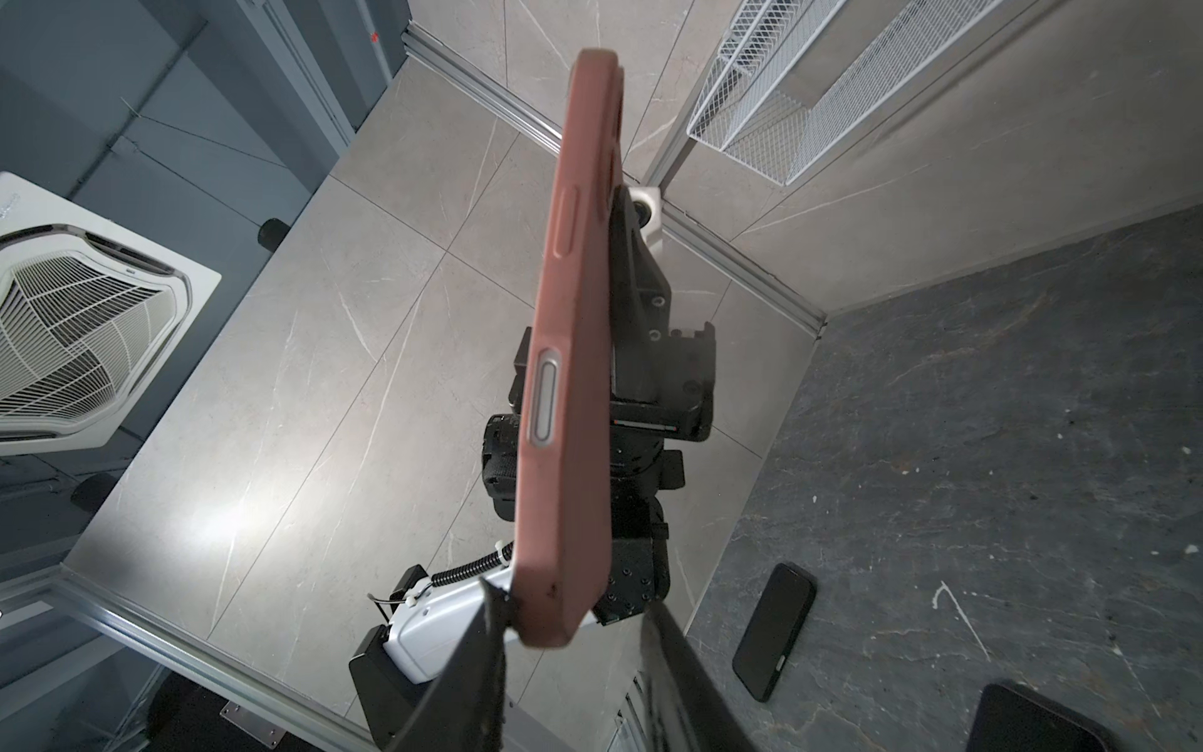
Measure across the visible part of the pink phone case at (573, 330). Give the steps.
True size ≈ 13.8 cm
Edges: (557, 646), (588, 49)
Size in the image = √((588 − 557)² + (646 − 49)²) = 598 px
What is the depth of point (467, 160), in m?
0.796
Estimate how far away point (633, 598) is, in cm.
26.2
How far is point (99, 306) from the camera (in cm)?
163.6
